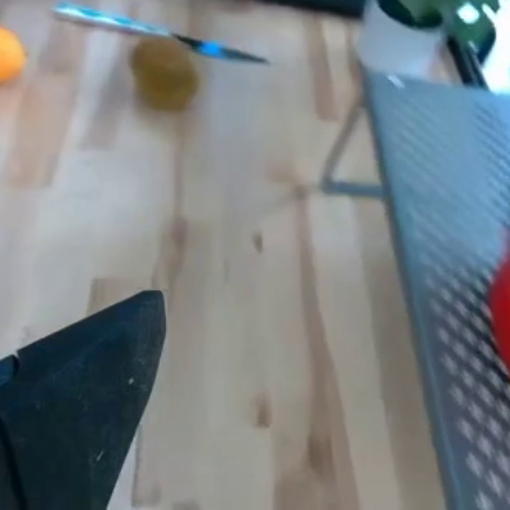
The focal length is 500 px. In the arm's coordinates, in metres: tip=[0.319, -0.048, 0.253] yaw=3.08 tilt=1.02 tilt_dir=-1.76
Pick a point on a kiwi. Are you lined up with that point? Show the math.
Kiwi: pixel (163, 66)
Going straight down, the gripper lands at: (242, 507)
Offset right in the picture ≈ -0.109 m
Offset up in the picture ≈ 0.345 m
Picture right, in the arm's axes = (cos(yaw), sin(yaw)) = (cos(3.08), sin(3.08)) = (-0.998, 0.062)
Picture up, in the arm's axes = (-sin(yaw), cos(yaw)) = (-0.062, -0.998)
Move = offset right * picture right + offset up * picture up = -0.109 * (-0.998, 0.062) + 0.345 * (-0.062, -0.998) = (0.087, -0.351) m
Target = tip + move = (0.319, -0.048) + (0.087, -0.351) = (0.406, -0.399) m
Distance to move = sqrt(0.087^2 + (-0.351)^2) = 0.362 m
Lined up (within 0.02 m)? 0.362 >= 0.02, so no
